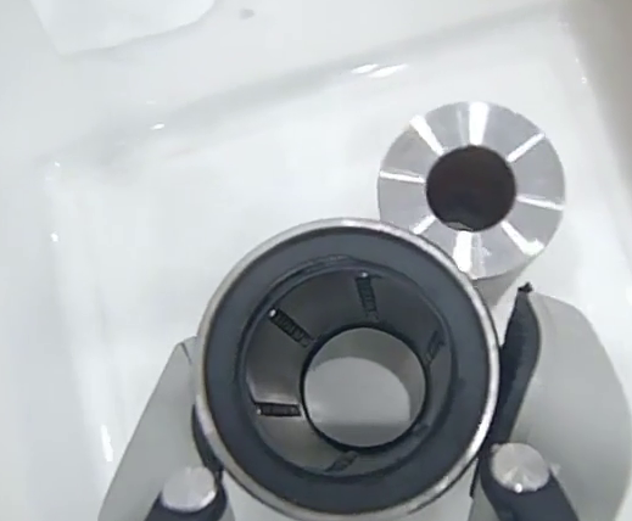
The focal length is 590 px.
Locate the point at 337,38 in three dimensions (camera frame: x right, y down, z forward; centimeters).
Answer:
(0.6, -6.4, 17.7)

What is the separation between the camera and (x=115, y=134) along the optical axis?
0.632 feet

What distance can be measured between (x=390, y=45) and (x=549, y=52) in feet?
0.159

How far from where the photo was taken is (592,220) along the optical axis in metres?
0.163

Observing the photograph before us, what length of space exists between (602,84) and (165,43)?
0.123m

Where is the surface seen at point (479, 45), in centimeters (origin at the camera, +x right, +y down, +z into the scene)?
(4.9, -6.5, 18.2)

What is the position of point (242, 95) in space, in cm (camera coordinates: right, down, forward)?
(-2.3, -5.0, 18.9)

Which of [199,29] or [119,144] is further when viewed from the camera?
[119,144]

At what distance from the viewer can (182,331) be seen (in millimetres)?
176

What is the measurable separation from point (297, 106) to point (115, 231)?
68 millimetres

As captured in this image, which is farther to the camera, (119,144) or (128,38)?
(119,144)

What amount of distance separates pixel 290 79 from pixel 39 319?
105 mm

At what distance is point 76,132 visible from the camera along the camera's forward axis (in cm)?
19.0

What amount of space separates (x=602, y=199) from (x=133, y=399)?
0.487 feet

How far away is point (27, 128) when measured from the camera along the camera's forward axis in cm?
18.4

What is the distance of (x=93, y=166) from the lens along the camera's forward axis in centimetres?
19.4

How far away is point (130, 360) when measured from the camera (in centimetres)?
17.6

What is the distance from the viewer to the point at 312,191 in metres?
0.180

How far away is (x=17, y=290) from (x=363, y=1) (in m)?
0.132

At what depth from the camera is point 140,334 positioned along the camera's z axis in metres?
0.177
